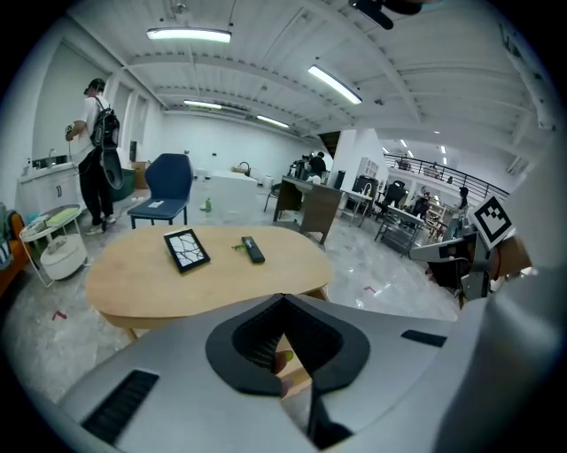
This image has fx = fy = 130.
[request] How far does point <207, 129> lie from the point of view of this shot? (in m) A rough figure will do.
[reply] 3.90 m.
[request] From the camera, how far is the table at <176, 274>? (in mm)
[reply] 336 mm.
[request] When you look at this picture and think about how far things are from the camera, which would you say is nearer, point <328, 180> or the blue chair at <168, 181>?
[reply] The blue chair at <168, 181>.
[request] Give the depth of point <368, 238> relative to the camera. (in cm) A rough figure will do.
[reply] 249 cm.
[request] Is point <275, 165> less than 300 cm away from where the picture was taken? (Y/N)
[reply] N.
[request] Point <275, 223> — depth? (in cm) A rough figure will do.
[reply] 214 cm.
